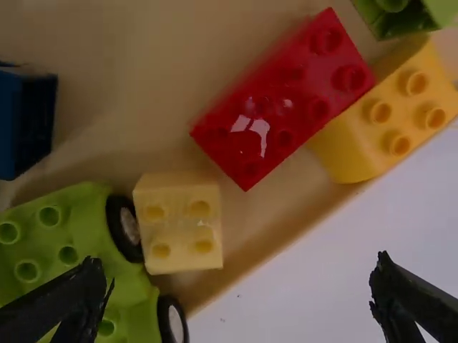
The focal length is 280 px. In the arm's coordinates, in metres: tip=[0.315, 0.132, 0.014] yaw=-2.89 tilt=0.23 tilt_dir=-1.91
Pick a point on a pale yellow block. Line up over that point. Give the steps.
Pale yellow block: at (179, 223)
Spot straight below the gripper: (225, 222)
Offset right in the picture ≈ -0.020 m
Offset up in the picture ≈ 0.010 m
Picture right, in the arm's axes = (cos(yaw), sin(yaw)) = (cos(-2.89), sin(-2.89)) = (-0.969, -0.249)
Picture up, in the arm's axes = (-sin(yaw), cos(yaw)) = (0.249, -0.969)
Move = offset right · picture right + offset up · picture up = -0.020 · (-0.969, -0.249) + 0.010 · (0.249, -0.969) = (0.022, -0.005) m
Target = tip + move = (0.315, 0.132) + (0.022, -0.005) = (0.337, 0.127) m
Length of the move = √(0.022² + (-0.005)²) = 0.023 m
Already lined up (within 0.02 m)? 0.023 ≥ 0.02, so no
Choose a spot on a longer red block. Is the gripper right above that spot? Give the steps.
Longer red block: at (283, 100)
Spot straight below the gripper: (225, 222)
Offset right in the picture ≈ 0.019 m
Offset up in the picture ≈ 0.057 m
Picture right, in the arm's axes = (cos(yaw), sin(yaw)) = (cos(-2.89), sin(-2.89)) = (-0.969, -0.249)
Picture up, in the arm's axes = (-sin(yaw), cos(yaw)) = (0.249, -0.969)
Move = offset right · picture right + offset up · picture up = 0.019 · (-0.969, -0.249) + 0.057 · (0.249, -0.969) = (-0.004, -0.060) m
Target = tip + move = (0.315, 0.132) + (-0.004, -0.060) = (0.311, 0.072) m
Length of the move = √((-0.004)² + (-0.060)²) = 0.060 m
Lined up (within 0.02 m)? 0.060 ≥ 0.02, so no
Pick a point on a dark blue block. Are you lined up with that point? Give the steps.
Dark blue block: at (28, 118)
Spot straight below the gripper: (225, 222)
Offset right in the picture ≈ -0.066 m
Offset up in the picture ≈ 0.052 m
Picture right, in the arm's axes = (cos(yaw), sin(yaw)) = (cos(-2.89), sin(-2.89)) = (-0.969, -0.249)
Picture up, in the arm's axes = (-sin(yaw), cos(yaw)) = (0.249, -0.969)
Move = offset right · picture right + offset up · picture up = -0.066 · (-0.969, -0.249) + 0.052 · (0.249, -0.969) = (0.077, -0.034) m
Target = tip + move = (0.315, 0.132) + (0.077, -0.034) = (0.392, 0.098) m
Length of the move = √(0.077² + (-0.034)²) = 0.084 m
Lined up (within 0.02 m)? 0.084 ≥ 0.02, so no
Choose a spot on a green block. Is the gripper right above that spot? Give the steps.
Green block: at (400, 15)
Spot straight below the gripper: (225, 222)
Offset right in the picture ≈ 0.066 m
Offset up in the picture ≈ 0.087 m
Picture right, in the arm's axes = (cos(yaw), sin(yaw)) = (cos(-2.89), sin(-2.89)) = (-0.969, -0.249)
Picture up, in the arm's axes = (-sin(yaw), cos(yaw)) = (0.249, -0.969)
Move = offset right · picture right + offset up · picture up = 0.066 · (-0.969, -0.249) + 0.087 · (0.249, -0.969) = (-0.042, -0.101) m
Target = tip + move = (0.315, 0.132) + (-0.042, -0.101) = (0.273, 0.031) m
Length of the move = √((-0.042)² + (-0.101)²) = 0.109 m
Lined up (within 0.02 m)? 0.109 ≥ 0.02, so no
